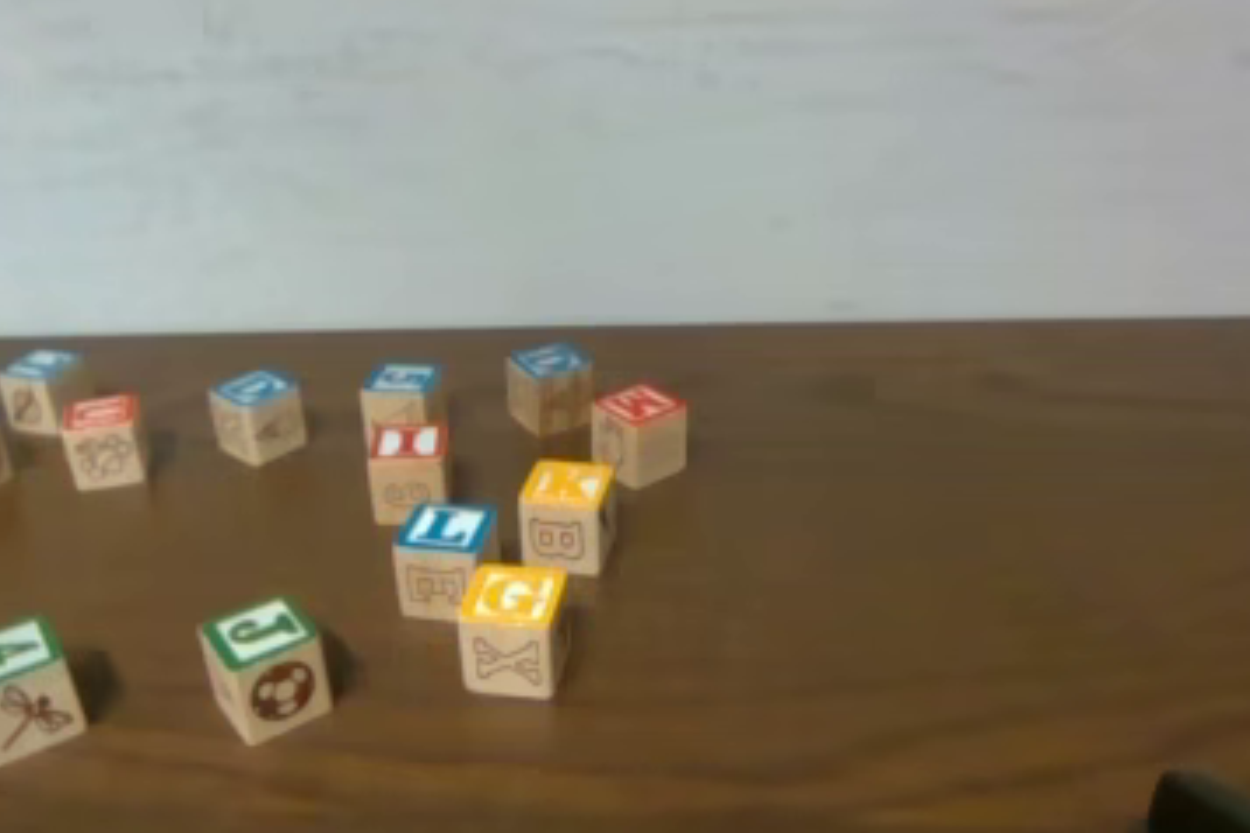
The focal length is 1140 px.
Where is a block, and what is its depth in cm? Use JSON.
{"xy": [264, 642], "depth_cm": 34.9}
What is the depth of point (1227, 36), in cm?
51.7
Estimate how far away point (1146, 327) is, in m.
0.582
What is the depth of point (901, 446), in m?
0.491
